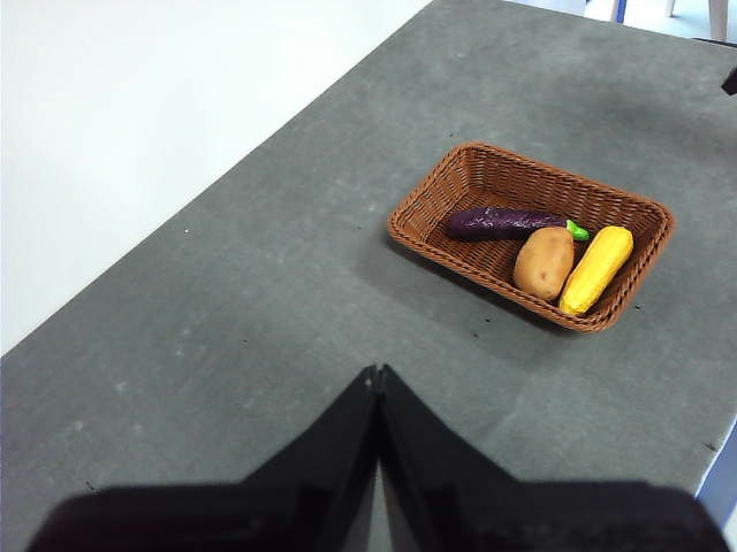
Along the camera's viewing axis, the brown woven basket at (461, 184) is 725 mm out.
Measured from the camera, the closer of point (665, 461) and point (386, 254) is point (665, 461).
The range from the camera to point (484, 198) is 727 mm.
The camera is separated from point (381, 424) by 108 mm.
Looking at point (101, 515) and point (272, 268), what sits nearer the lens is point (101, 515).
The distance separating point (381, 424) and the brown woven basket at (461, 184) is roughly 648 mm.
